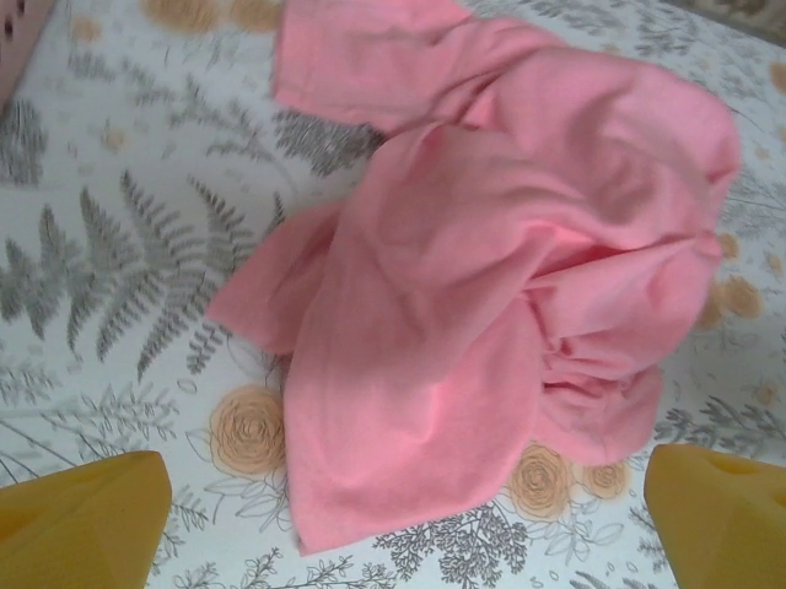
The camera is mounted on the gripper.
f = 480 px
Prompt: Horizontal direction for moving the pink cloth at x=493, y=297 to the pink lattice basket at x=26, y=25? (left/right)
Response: Left.

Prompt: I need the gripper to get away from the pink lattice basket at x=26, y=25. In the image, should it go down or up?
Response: Down.

